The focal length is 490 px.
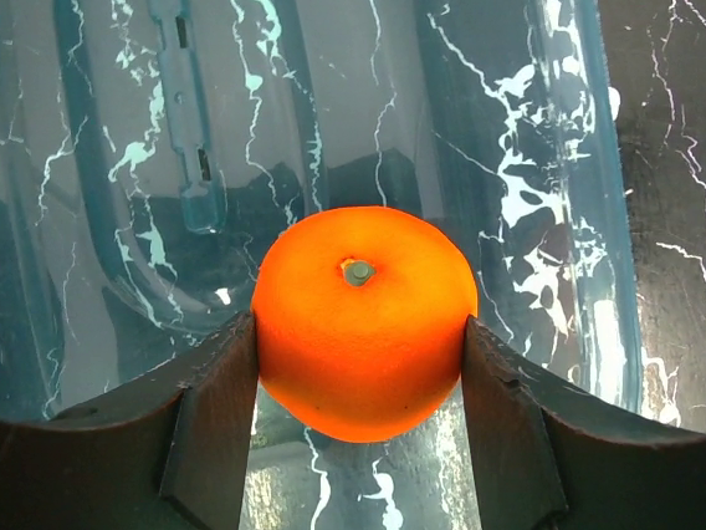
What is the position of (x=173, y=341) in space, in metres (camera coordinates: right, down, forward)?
(-0.073, 0.031, 0.200)

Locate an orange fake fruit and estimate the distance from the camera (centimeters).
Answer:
(362, 291), 13.4 centimeters

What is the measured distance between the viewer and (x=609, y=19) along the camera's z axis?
0.672ft

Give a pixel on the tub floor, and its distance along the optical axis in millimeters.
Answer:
[332, 488], 200 millimeters

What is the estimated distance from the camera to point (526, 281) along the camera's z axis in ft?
0.662

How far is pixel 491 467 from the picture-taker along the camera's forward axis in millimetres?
81

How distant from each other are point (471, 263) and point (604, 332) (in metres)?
0.065

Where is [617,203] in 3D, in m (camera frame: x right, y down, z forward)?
(0.113, -0.026, 0.203)

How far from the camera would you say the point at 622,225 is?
20.3 cm

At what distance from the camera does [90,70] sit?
0.202m

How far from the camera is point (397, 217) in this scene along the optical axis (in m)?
0.154

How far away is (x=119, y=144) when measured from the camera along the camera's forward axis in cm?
20.2

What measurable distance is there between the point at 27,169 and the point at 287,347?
5.79 inches

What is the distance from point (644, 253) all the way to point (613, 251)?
1.4 cm

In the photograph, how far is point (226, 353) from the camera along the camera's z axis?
0.364 ft

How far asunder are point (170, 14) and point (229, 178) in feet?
0.233
